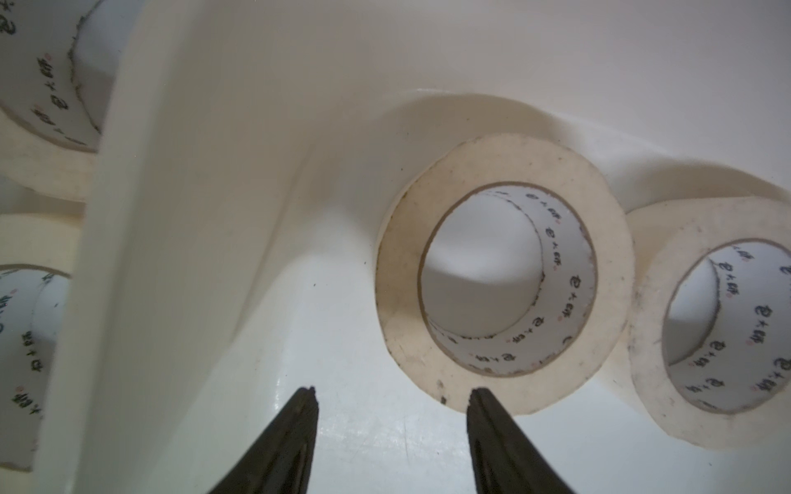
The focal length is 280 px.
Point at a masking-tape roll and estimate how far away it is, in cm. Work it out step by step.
Pixel: (537, 359)
Edge pixels: (377, 266), (632, 280)
Size in the image = sqrt((632 - 377)^2 + (280 - 266)^2) = 255 px
Actual size ≈ 11.5 cm
Distance = focal length * actual size / size in the image = 280 * 11.5 / 255 = 12.6 cm
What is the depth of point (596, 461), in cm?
17.4
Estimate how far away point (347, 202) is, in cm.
14.5
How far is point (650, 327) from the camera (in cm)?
12.8
